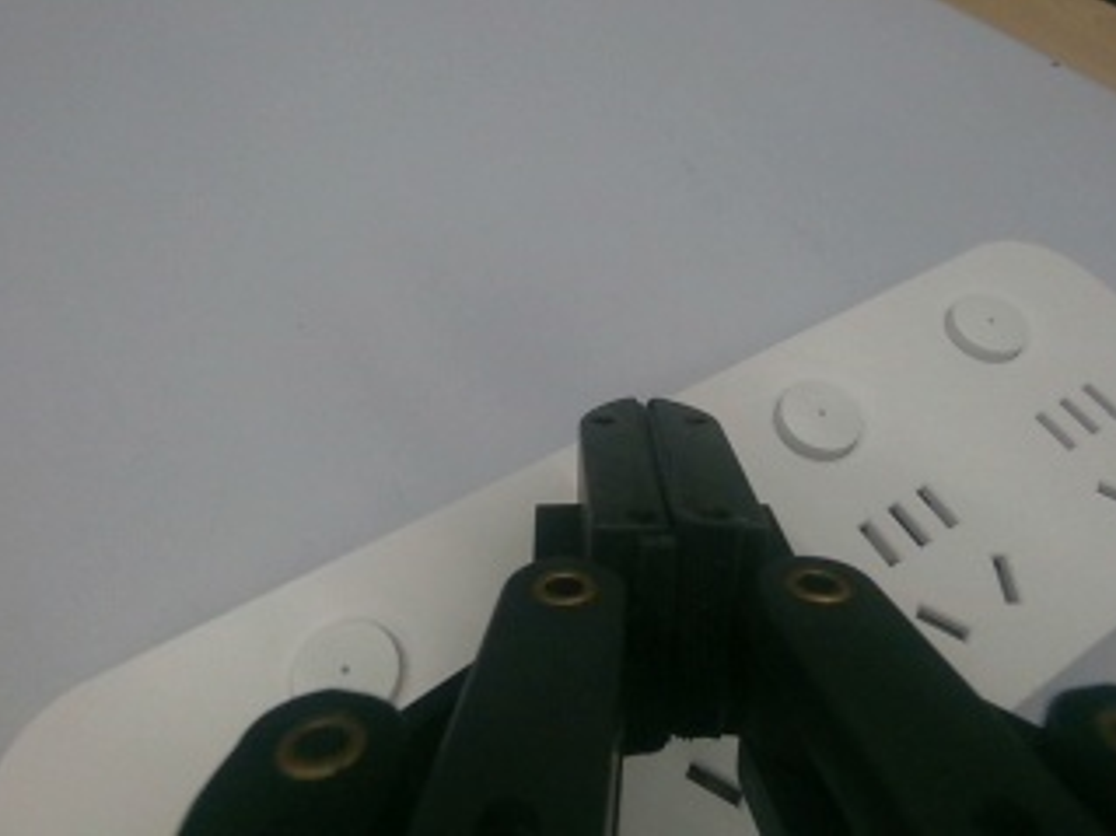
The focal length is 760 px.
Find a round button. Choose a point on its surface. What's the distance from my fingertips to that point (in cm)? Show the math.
Where the fingertips would meet: pixel (618, 460), depth: about 11.2 cm
Round button: pixel (984, 320), depth: about 14.5 cm
Ahead = object depth - fingertip depth = 14.5 - 11.2 = 3.3 cm
Right of the fingertips: about 7.3 cm
Down from the fingertips: about -2.5 cm
Straight-line distance = sqrt(ahead^2 + right^2 + down^2) = sqrt(3.3^2 + 7.3^2 + (-2.5)^2) = 8.4 cm
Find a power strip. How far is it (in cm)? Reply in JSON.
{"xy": [995, 445], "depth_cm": 13.1}
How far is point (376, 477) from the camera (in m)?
0.157
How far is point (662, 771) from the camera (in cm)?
8.9
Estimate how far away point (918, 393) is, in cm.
13.6
